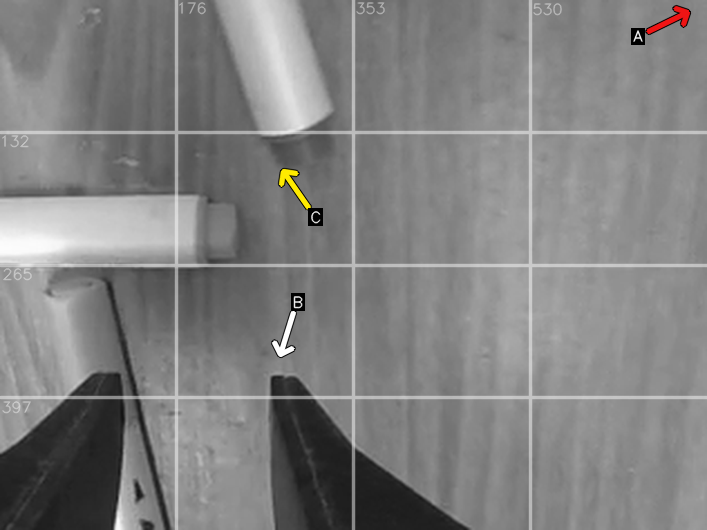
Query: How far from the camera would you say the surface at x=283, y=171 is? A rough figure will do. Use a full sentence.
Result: The range from the camera to the surface at x=283, y=171 is 16 centimeters.
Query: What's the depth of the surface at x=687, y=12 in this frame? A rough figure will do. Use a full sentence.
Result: The surface at x=687, y=12 has a depth from the camera of 16 centimeters.
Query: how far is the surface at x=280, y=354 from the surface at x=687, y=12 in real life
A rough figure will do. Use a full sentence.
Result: Going straight from the surface at x=687, y=12 to the surface at x=280, y=354 covers 9 centimeters.
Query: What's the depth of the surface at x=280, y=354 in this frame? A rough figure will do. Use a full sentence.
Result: Seen from the camera, the surface at x=280, y=354 lies at a depth of 17 centimeters.
